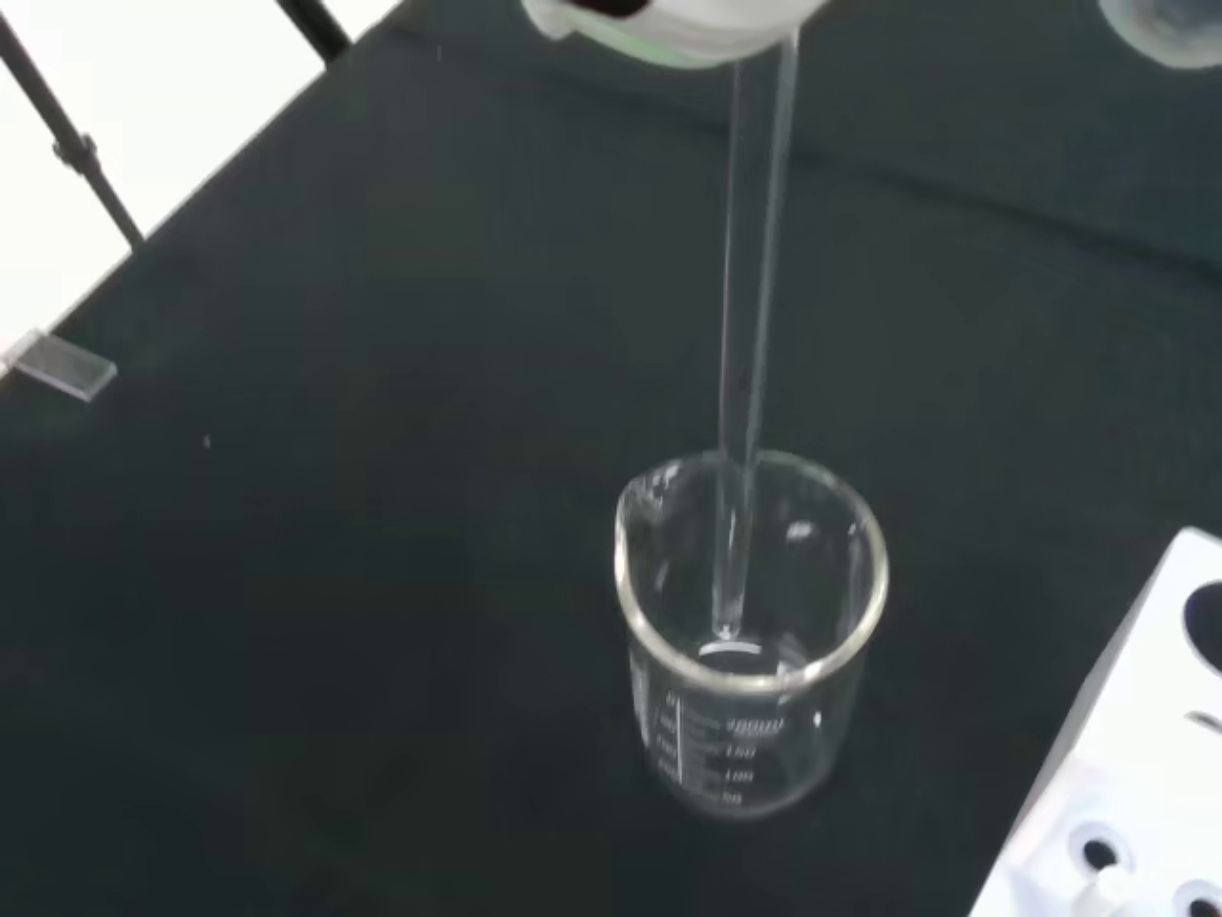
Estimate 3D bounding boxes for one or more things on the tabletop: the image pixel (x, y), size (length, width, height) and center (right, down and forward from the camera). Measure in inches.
clear glass beaker: [745, 725]; [2.8, 2.6, 3.9]; [1.5, 2.1, 13.3] in

